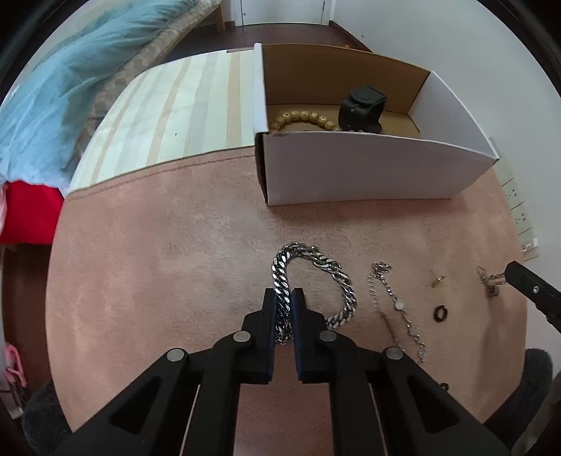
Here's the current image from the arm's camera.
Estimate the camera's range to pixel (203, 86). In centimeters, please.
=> 20.4 cm
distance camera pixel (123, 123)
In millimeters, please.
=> 186 mm
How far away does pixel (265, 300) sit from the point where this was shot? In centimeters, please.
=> 11.0 cm
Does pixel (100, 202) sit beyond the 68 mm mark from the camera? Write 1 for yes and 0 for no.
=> 1
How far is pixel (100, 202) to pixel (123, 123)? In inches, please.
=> 4.6 in
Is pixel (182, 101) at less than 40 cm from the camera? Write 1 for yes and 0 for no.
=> 1
